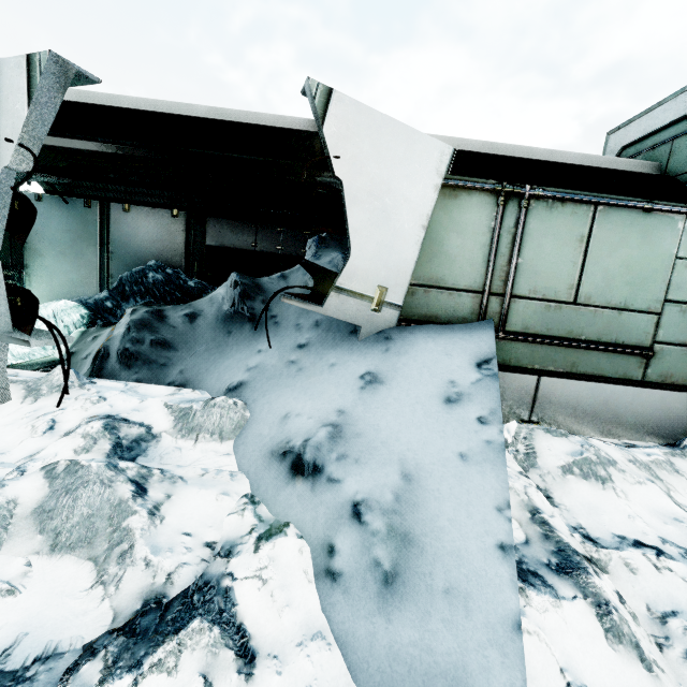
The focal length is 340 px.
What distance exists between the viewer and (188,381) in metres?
3.93

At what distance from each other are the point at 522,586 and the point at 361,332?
2.31 m

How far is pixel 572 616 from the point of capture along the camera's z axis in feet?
5.76

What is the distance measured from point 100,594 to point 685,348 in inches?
208

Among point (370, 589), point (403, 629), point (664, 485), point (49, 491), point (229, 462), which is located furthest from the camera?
point (664, 485)

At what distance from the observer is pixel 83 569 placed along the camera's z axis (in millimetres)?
1797

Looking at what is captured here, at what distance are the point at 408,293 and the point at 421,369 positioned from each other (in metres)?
0.89

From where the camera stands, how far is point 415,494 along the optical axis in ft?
6.68

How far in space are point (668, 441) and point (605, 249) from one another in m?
2.25

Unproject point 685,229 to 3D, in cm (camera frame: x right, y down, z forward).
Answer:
(340, -114, 341)

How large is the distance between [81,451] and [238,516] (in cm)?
126

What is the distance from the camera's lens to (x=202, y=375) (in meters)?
3.98

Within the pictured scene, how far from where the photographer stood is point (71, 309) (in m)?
5.80

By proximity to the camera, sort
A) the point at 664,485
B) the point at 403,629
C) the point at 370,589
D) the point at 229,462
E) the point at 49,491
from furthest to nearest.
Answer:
the point at 664,485, the point at 229,462, the point at 49,491, the point at 370,589, the point at 403,629

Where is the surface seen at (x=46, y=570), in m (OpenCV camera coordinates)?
(-1.54, 1.18, 1.78)

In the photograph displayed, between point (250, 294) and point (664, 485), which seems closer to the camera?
point (664, 485)

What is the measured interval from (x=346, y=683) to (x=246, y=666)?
0.42m

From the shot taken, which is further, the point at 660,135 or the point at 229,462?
the point at 660,135

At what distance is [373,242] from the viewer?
3.31 metres

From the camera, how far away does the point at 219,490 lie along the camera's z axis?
2.35 m

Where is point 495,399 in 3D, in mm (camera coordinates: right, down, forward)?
(1140, 423, 2578)

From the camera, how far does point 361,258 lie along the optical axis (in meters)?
3.32

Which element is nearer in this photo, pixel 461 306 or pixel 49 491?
pixel 49 491
